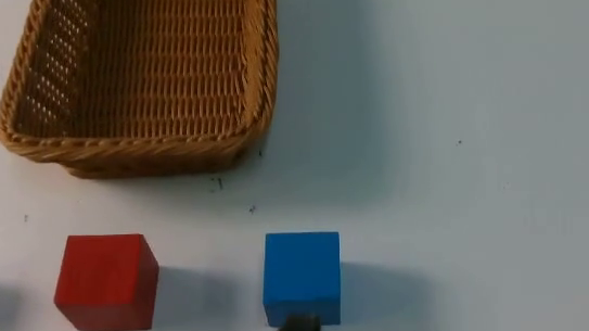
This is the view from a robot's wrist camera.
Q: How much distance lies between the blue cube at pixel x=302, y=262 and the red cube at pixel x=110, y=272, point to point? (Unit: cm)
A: Close to 12.4cm.
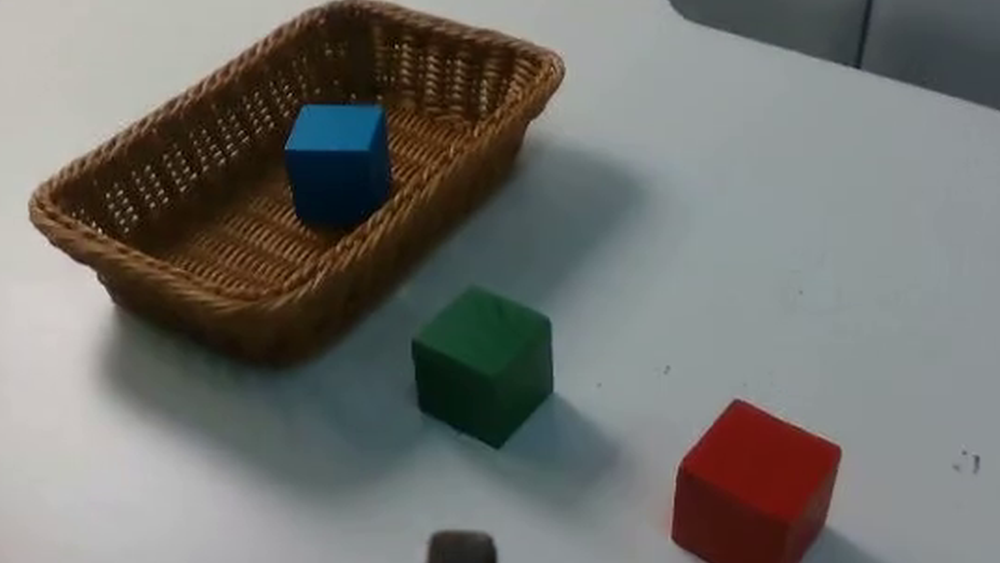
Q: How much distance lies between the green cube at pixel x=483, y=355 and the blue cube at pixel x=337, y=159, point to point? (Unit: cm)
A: Close to 18.0cm.
